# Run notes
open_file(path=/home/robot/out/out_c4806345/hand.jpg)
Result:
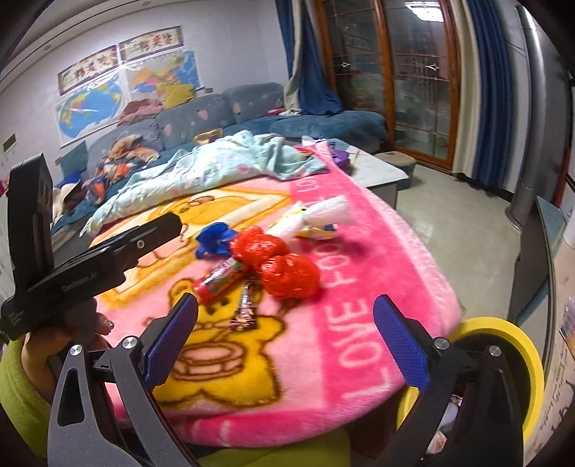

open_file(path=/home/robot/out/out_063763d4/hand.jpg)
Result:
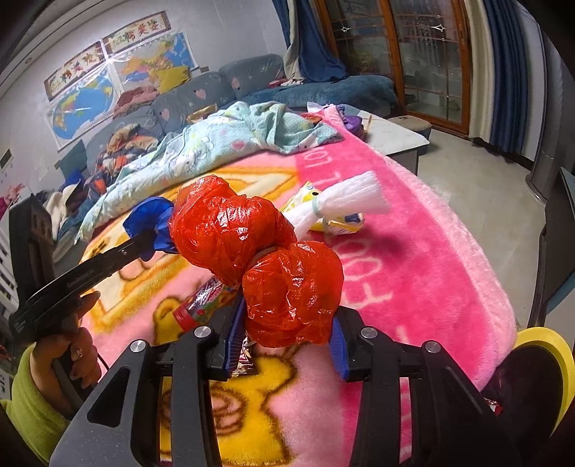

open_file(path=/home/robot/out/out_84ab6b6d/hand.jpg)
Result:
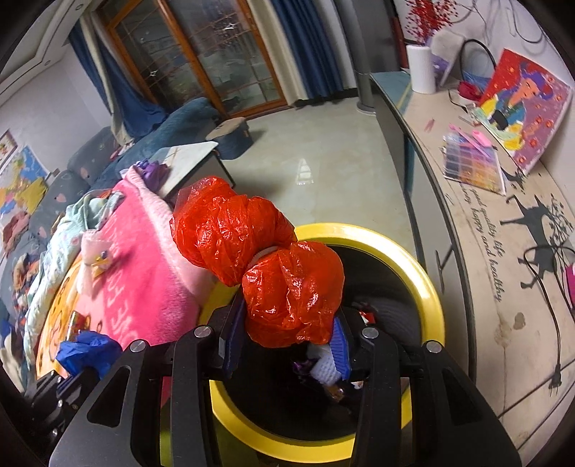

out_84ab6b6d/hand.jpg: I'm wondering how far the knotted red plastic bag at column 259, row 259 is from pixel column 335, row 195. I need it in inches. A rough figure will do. 39
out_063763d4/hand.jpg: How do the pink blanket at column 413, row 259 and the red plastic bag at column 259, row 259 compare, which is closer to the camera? red plastic bag
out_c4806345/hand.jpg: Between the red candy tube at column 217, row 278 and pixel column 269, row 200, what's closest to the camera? red candy tube at column 217, row 278
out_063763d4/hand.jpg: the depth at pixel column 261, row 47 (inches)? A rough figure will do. 93
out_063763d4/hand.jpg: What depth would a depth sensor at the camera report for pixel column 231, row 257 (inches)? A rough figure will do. 4
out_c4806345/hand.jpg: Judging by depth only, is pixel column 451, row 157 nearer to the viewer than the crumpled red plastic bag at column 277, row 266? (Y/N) N
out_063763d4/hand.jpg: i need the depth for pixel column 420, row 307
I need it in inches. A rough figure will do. 7
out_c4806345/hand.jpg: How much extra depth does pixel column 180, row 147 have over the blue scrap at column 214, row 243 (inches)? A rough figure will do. 67
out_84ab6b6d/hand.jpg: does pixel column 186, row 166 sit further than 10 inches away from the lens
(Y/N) Y
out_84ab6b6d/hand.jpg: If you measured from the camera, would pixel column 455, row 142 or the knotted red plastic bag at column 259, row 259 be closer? knotted red plastic bag at column 259, row 259
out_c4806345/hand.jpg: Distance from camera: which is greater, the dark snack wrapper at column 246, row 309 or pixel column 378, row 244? pixel column 378, row 244
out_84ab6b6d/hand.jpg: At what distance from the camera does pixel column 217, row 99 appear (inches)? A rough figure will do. 82
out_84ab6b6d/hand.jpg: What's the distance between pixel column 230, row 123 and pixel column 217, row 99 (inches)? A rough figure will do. 35
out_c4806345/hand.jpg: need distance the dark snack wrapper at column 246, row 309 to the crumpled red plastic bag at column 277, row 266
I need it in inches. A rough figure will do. 3
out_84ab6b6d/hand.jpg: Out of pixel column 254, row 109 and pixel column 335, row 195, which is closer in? pixel column 335, row 195
